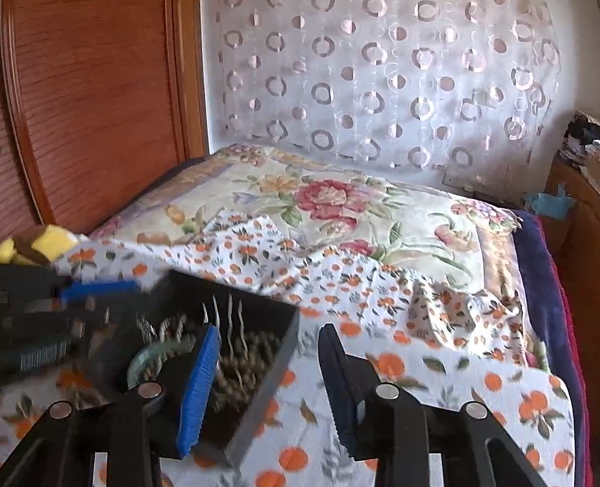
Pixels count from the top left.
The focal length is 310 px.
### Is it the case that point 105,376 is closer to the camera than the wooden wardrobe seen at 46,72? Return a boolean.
True

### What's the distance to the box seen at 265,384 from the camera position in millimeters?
182 mm.

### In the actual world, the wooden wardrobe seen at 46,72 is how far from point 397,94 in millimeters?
1789 mm.

